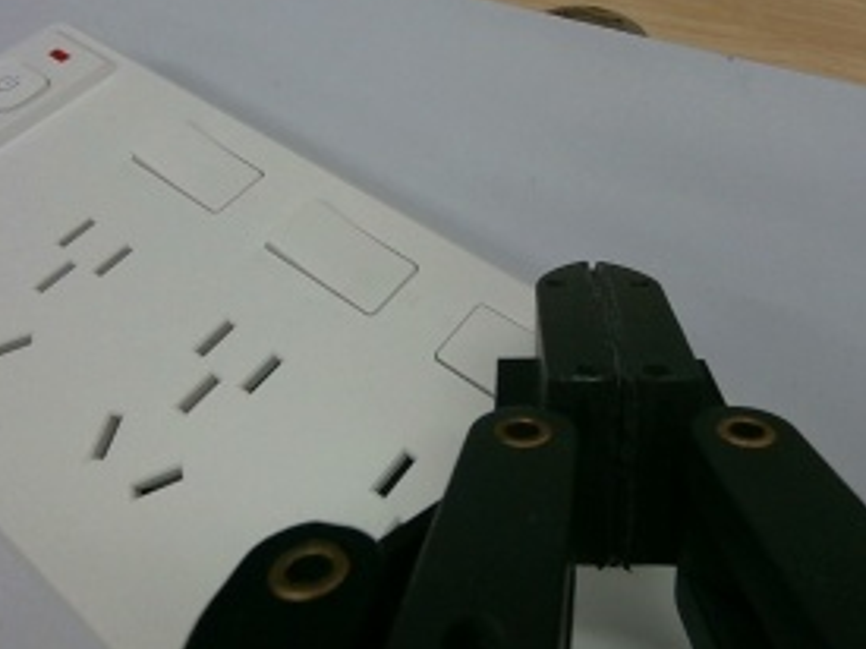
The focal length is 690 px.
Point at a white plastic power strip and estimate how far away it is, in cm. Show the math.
Position in the image: (187, 348)
Edge pixels: (23, 553), (259, 137)
Apparent size = sqrt((259 - 23)^2 + (553 - 137)^2) = 478 px
Physical size ≈ 8.9 cm
Distance = focal length * physical size / apparent size = 690 * 8.9 / 478 = 12.8 cm
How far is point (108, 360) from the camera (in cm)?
12.2
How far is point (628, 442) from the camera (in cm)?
7.9
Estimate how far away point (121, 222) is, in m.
0.140
